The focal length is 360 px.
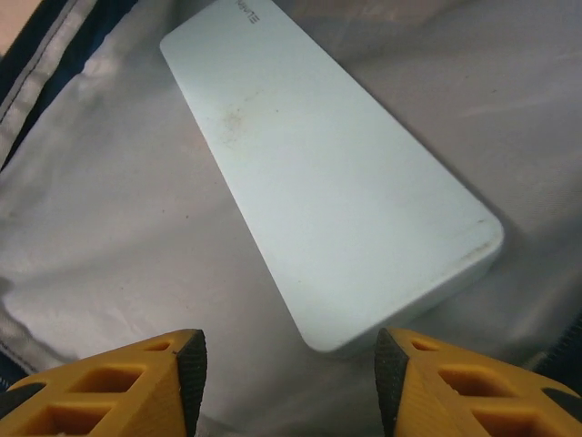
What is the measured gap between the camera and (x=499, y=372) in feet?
0.224

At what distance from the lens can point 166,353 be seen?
7.6 centimetres

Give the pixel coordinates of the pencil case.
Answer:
[336,209]

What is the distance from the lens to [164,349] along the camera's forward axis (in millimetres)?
80

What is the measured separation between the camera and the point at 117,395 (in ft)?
0.200

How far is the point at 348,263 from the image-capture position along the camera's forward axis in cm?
11.4

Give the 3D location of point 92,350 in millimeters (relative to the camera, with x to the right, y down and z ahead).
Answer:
(-81, 53, 142)

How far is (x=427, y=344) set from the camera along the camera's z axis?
0.081 meters

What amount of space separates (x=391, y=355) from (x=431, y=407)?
0.022 m

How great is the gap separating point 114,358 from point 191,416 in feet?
0.078

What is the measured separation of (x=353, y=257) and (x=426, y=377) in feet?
0.167

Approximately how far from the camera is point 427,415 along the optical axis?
0.203 feet

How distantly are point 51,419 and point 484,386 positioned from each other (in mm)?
79

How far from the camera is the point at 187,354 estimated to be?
0.080 metres

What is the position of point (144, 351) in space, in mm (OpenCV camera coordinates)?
(-32, 29, 77)
